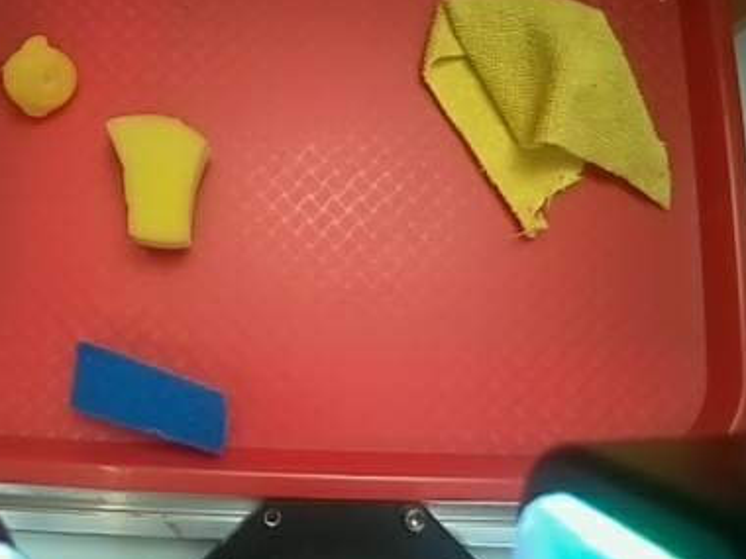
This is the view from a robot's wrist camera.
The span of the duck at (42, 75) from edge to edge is 3.2 cm.
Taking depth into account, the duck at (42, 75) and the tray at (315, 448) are 21.3 cm apart.
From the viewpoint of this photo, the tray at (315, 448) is 29.3 cm away.
